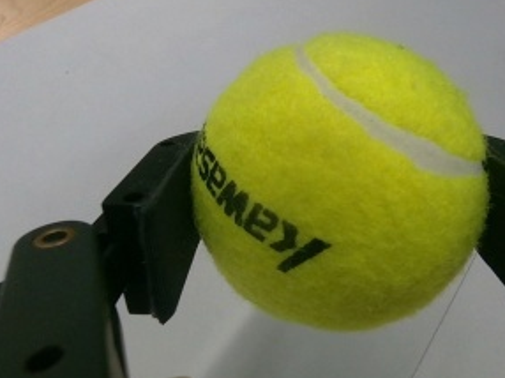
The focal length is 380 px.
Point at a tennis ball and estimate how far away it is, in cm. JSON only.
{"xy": [339, 179], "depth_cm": 7.0}
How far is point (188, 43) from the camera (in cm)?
25.5
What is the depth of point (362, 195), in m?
0.070
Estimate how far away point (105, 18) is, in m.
0.257
